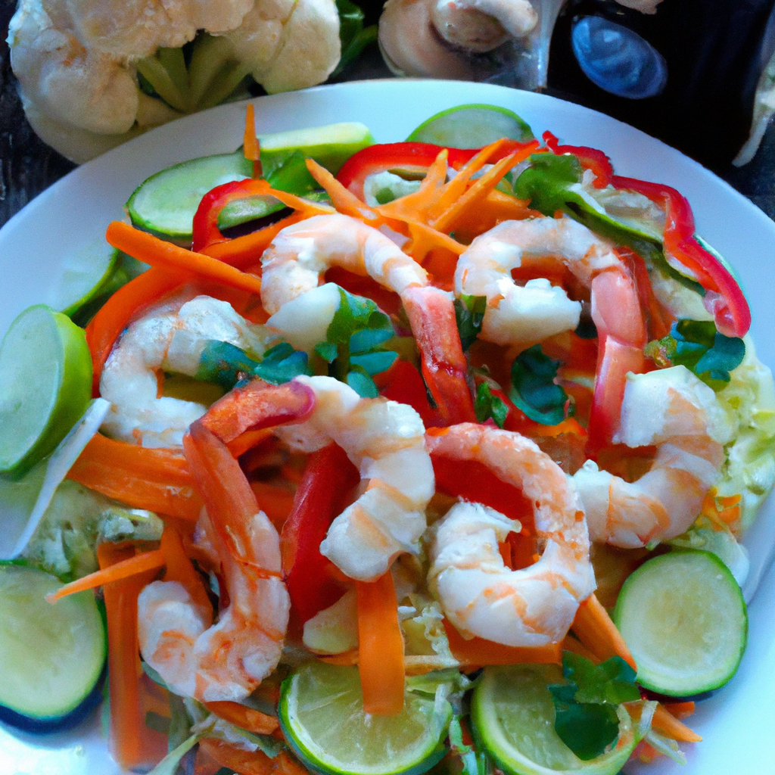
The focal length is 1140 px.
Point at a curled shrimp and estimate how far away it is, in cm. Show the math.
Position in the image: (245, 590)
Opposite edges: (210, 700), (224, 446)
Apparent span = √((224 - 210)² + (700 - 446)²) = 254 px
True span ≈ 6.4 cm
Depth = focal length × true span / apparent span = 1140 × 6.4 / 254 = 28.7 cm
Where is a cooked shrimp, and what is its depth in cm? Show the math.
Position in the image: (364, 446)
Opposite edges: (262, 384), (420, 535)
Apparent span = √((420 - 262)² + (535 - 384)²) = 219 px
True span ≈ 5.5 cm
Depth = focal length × true span / apparent span = 1140 × 5.5 / 219 = 28.6 cm
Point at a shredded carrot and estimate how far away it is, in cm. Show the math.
Position in the image: (176, 256)
Opposite edges: (105, 231), (260, 287)
Apparent span = √((260 - 105)² + (287 - 231)²) = 165 px
True span ≈ 5.0 cm
Depth = focal length × true span / apparent span = 1140 × 5.0 / 165 = 34.5 cm
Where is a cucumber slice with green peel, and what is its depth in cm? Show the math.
Position in the image: (683, 623)
Opposite edges: (673, 552), (691, 695)
Apparent span = √((691 - 673)² + (695 - 552)²) = 144 px
True span ≈ 4.0 cm
Depth = focal length × true span / apparent span = 1140 × 4.0 / 144 = 31.7 cm
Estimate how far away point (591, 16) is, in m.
0.393
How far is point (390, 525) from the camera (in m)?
0.284
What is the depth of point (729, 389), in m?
0.344
